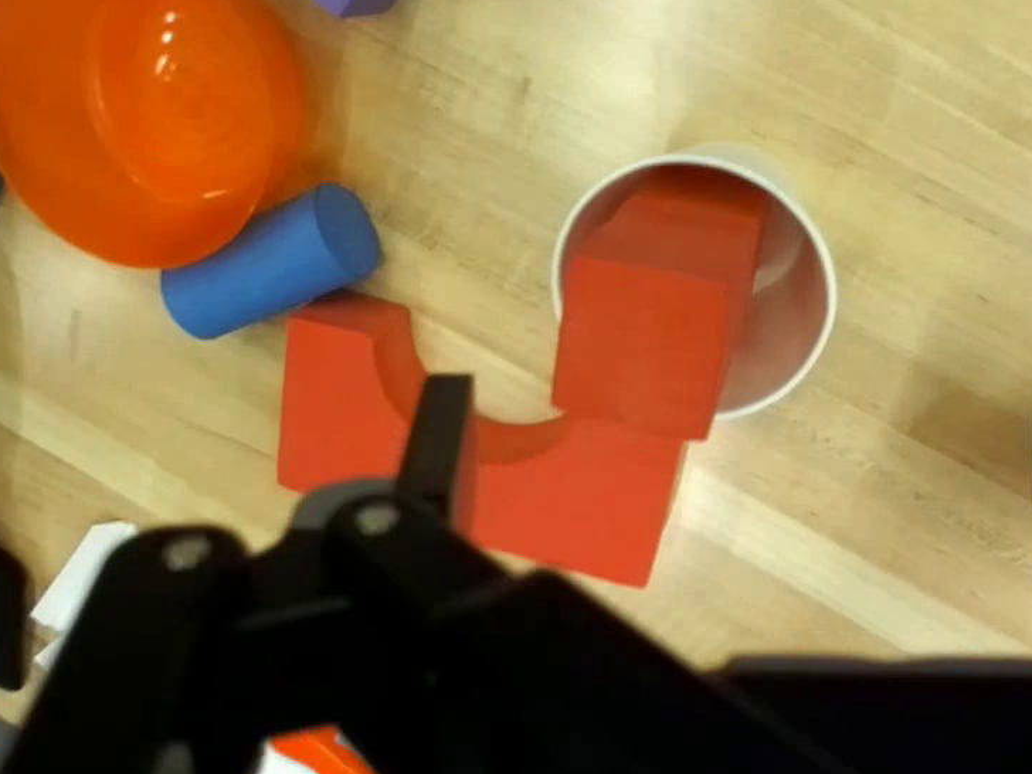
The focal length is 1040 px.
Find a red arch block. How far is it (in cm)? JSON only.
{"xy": [570, 501], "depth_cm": 38.0}
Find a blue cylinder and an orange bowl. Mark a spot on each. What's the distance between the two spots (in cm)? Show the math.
Blue cylinder: at (265, 267), depth ≈ 37.7 cm
Orange bowl: at (138, 97), depth ≈ 41.1 cm
Gap in the image plane ≈ 9.1 cm
Depth gap = 41.1 - 37.7 = 3.4 cm
Distance = sqrt(gap in the image plane^2 + depth gap^2) = sqrt(9.1^2 + 3.4^2) = 9.7 cm
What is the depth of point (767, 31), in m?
0.349
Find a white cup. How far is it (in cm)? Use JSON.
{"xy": [797, 359], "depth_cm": 29.5}
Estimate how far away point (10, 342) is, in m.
0.467
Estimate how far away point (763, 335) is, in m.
0.330
